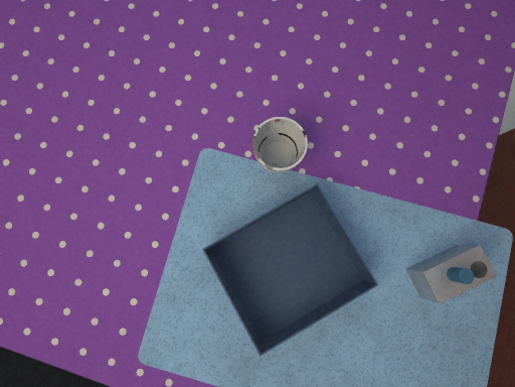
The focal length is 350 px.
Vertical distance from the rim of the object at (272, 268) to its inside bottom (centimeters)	5.0
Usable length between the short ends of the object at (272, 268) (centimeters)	15.3
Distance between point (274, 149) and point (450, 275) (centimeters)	26.0
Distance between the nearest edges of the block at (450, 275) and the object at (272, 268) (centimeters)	5.6
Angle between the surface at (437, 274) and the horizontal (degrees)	0
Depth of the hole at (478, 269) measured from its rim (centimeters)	2.7
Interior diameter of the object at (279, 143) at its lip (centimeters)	6.0
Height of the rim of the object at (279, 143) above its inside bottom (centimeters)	6.2
